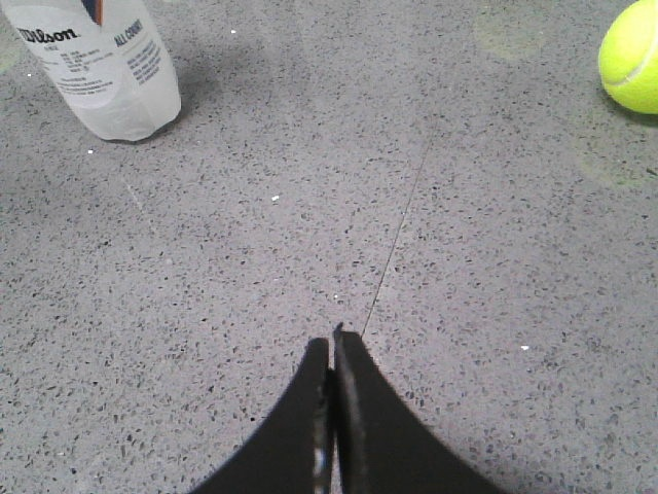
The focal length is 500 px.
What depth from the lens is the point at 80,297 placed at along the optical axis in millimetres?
271

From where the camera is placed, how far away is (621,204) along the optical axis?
0.26 metres

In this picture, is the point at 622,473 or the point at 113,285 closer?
the point at 622,473

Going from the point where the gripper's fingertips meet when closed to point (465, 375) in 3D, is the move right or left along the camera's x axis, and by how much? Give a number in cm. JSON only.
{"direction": "right", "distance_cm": 5.6}

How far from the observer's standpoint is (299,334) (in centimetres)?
23.9

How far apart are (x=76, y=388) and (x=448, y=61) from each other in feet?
0.99

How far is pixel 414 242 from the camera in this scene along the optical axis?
26.2cm

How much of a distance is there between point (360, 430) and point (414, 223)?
20.2 centimetres

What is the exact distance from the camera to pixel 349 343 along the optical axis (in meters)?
0.11

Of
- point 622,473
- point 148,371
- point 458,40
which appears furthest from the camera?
point 458,40

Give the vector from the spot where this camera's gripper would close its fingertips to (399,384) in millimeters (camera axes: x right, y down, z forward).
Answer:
(28, 32, 100)

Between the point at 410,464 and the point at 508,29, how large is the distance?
0.37 metres

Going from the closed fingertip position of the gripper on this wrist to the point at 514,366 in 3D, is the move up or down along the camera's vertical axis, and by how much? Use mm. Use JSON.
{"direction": "down", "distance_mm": 24}

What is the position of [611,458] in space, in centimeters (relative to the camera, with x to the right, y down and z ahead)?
(10.4, 8.3, 18.9)

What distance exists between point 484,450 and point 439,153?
0.17 meters

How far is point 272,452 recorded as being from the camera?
0.232 feet

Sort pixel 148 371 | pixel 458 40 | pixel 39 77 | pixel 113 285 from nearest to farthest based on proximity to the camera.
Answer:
pixel 148 371, pixel 113 285, pixel 458 40, pixel 39 77

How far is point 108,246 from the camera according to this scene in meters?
0.29

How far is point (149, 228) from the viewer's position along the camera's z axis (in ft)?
0.97

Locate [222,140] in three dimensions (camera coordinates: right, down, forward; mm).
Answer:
(-74, -64, 336)

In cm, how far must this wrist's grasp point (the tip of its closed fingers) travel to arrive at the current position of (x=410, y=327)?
12.2

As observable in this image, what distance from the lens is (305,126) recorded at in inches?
13.12

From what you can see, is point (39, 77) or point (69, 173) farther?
point (39, 77)

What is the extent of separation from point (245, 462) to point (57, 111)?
15.44 inches

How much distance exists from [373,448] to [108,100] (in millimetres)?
301

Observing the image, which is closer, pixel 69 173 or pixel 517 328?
pixel 517 328

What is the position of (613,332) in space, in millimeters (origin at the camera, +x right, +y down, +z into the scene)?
(121, 41, 218)
